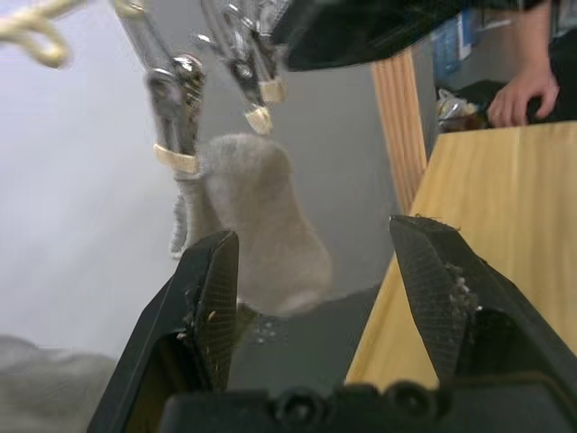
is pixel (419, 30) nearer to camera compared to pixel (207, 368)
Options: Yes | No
No
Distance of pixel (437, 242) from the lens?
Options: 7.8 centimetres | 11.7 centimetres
7.8 centimetres
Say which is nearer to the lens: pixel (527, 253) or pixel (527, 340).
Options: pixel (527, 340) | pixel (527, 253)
pixel (527, 340)
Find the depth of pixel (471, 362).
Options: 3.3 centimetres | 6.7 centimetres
6.7 centimetres
